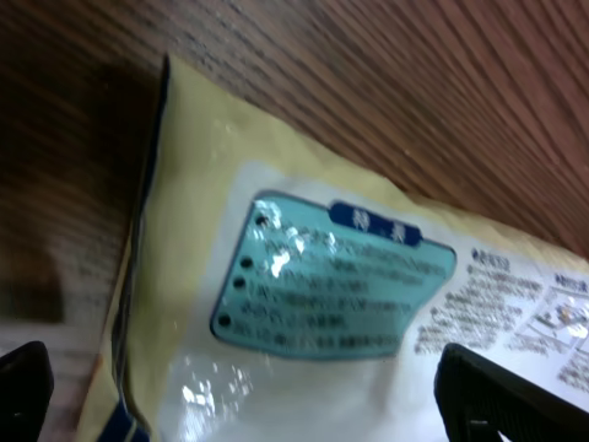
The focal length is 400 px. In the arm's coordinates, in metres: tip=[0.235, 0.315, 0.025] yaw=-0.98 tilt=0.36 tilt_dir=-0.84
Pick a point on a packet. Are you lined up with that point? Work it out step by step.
Packet: pixel (307, 278)
Going straight down, the gripper lands at: (208, 302)
Offset right in the picture ~ 0.014 m
Offset up in the picture ~ 0.023 m
Picture right, in the arm's axes = (cos(yaw), sin(yaw)) = (cos(-0.98), sin(-0.98)) = (0.557, -0.830)
Picture up, in the arm's axes = (-sin(yaw), cos(yaw)) = (0.830, 0.557)
Move = offset right * picture right + offset up * picture up = 0.014 * (0.557, -0.830) + 0.023 * (0.830, 0.557) = (0.027, 0.001) m
Goal = tip + move = (0.235, 0.315) + (0.027, 0.001) = (0.262, 0.316) m
Distance to move = sqrt(0.027**2 + 0.001**2) = 0.027 m
Lined up (within 0.02 m)? 0.027 >= 0.02, so no
